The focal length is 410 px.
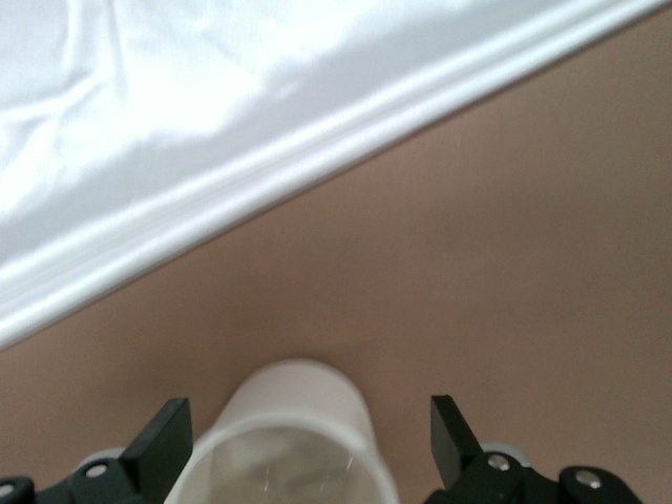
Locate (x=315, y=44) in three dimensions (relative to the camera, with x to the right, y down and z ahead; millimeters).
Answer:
(-13, -121, 234)

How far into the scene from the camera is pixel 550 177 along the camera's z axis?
249 mm

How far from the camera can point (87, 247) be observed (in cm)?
23.6

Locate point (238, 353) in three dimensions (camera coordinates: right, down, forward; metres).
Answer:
(-0.061, 0.061, 0.250)

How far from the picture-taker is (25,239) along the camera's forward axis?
0.236 meters

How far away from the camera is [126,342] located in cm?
24.8

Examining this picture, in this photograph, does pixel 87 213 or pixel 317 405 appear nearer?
pixel 317 405

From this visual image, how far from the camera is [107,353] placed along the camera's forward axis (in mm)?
247

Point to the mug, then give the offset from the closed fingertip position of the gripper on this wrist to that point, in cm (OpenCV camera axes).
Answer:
(289, 441), offset (-1.8, 5.0, 7.2)

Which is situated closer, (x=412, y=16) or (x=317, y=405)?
(x=317, y=405)

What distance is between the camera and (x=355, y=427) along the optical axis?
0.211 m

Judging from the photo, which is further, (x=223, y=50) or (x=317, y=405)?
(x=223, y=50)

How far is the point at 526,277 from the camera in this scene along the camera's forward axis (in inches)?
9.88

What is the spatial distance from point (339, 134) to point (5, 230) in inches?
8.02

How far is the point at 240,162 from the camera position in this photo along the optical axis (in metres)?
0.234

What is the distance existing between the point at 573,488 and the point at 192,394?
21.6 centimetres

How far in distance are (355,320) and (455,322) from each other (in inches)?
2.43

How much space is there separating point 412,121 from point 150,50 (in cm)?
15.8
